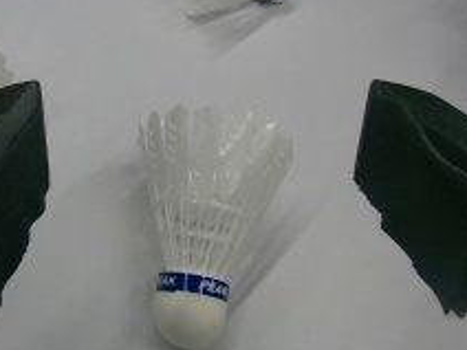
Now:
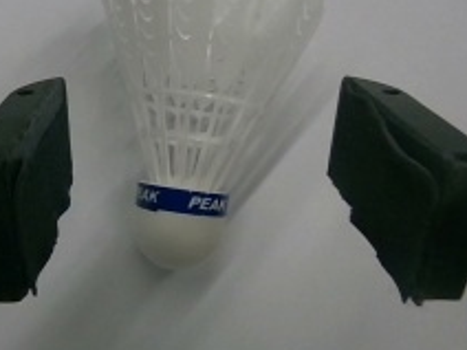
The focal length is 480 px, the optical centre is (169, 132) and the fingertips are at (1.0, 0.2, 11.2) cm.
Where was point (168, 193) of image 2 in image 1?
[184, 277]
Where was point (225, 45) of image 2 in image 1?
[227, 169]
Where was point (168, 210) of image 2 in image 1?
[183, 290]
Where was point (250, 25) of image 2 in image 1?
[243, 156]
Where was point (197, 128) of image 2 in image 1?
[205, 228]
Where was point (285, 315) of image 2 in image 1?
out of view
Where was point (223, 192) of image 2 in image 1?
[226, 281]
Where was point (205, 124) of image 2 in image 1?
[212, 225]
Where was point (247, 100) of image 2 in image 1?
[243, 209]
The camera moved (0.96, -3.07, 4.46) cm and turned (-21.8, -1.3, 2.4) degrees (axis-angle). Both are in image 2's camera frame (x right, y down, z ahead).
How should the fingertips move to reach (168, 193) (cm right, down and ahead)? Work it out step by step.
Same point in image 1: (184, 277)
Lens distortion: small
With the camera's turn undone = (184, 277) rotated by (21.8, 1.3, -2.4) degrees = (196, 89)
Parallax in y = 89 − 193 = -104 px
Pixels from centre = 89 − 132 = -43 px
Depth = (focal length × move down − pixels from centre × move ahead) / parallax = (480 × (-3.07) − (-43) × 4.46) / (-104) = (-1473.6 − (-191.78)) / (-104) = -1281.82 / (-104) = 12.3 cm
Right of the camera = (x − centre x) × depth / focal length = (168 − 169) × 12.3 / 480 = 0.0 cm
Down from the camera = (y − centre y) × depth / focal length = (193 − 132) × 12.3 / 480 = 1.6 cm
From the fingertips = (right, down, depth) − fingertips = (0.0, 1.6, 12.3) − (1.0, 0.2, 11.2) = (-1.0, 1.4, 1.1) cm
Between the fingers? maybe
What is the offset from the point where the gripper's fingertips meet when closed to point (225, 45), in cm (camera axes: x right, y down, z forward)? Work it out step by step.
Same point in image 1: (227, 169)
Lens distortion: small
With the camera's turn undone = (227, 169) rotated by (21.8, 1.3, -2.4) degrees = (239, -21)
Parallax in y = -21 − 45 = -66 px
Pixels from centre = -21 − 132 = -153 px
Depth = (focal length × move down − pixels from centre × move ahead) / parallax = (480 × (-3.07) − (-153) × 4.46) / (-66) = (-1473.6 − (-682.38)) / (-66) = -791.22 / (-66) = 12.0 cm
Right of the camera = (x − centre x) × depth / focal length = (225 − 169) × 12.0 / 480 = 1.4 cm
Down from the camera = (y − centre y) × depth / focal length = (45 − 132) × 12.0 / 480 = -2.2 cm
From the fingertips = (right, down, depth) − fingertips = (1.4, -2.2, 12.0) − (1.0, 0.2, 11.2) = (0.4, -2.4, 0.8) cm
Between the fingers? no
